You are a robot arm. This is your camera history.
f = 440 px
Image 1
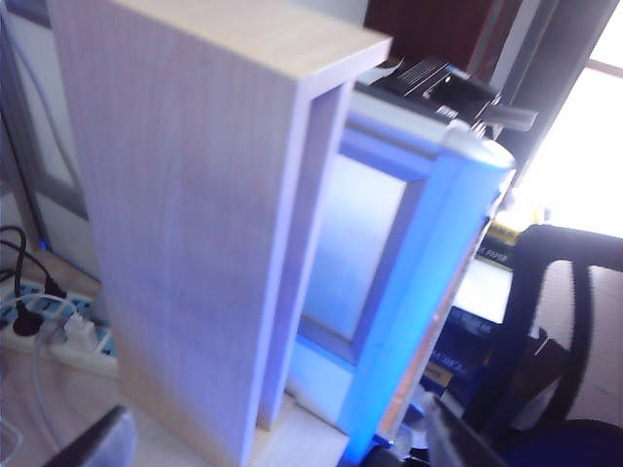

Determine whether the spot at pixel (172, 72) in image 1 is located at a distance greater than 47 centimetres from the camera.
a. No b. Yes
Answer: a.
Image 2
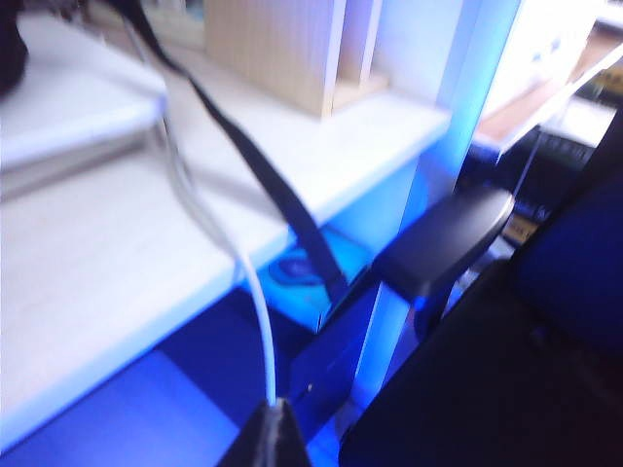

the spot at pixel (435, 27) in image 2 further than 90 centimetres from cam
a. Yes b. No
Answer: b.
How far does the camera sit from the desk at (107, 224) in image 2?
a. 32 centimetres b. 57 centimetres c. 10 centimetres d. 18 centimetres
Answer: a.
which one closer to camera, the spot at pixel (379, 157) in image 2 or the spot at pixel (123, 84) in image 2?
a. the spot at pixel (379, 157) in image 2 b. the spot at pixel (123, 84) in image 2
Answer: b.
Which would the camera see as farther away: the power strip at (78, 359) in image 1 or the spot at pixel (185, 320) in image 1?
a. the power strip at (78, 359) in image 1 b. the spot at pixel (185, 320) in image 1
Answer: a.
